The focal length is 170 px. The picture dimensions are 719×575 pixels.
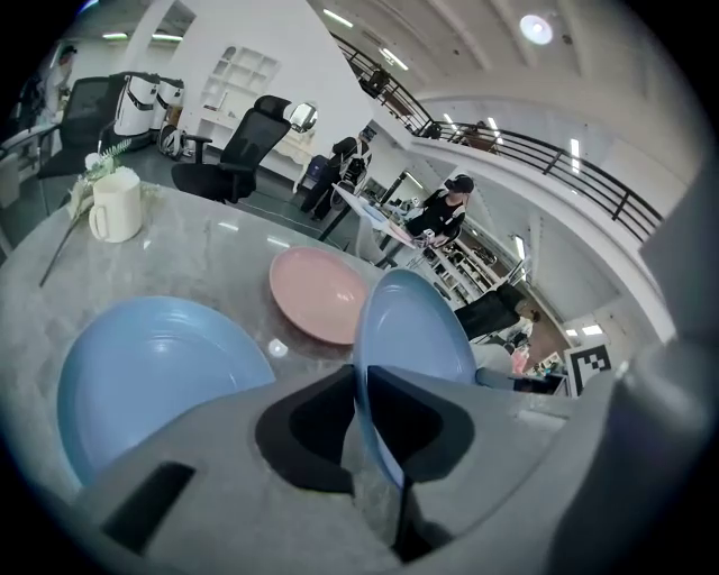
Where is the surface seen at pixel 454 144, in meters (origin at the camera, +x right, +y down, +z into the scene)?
(2.118, -3.124, 2.879)

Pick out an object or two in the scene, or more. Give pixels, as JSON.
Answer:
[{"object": "held plate", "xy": [409, 336]}]

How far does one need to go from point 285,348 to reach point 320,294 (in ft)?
0.477

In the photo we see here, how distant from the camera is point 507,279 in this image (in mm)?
1965

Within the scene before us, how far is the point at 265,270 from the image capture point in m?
0.310

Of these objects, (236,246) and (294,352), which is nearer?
(294,352)

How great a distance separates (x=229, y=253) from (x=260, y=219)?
172mm

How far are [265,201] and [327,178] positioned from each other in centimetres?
94.2

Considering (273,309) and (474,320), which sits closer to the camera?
(273,309)

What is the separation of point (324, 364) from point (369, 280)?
335 mm

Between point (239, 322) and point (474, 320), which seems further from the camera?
point (474, 320)

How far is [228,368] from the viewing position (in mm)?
161

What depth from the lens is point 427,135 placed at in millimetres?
4075

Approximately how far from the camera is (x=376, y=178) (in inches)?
222.35

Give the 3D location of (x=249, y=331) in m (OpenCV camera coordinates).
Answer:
(-0.158, 0.070, 0.214)

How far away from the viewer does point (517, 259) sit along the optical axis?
1.949 meters

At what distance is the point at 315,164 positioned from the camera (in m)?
2.755

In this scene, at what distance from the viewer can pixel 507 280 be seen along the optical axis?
6.444 feet
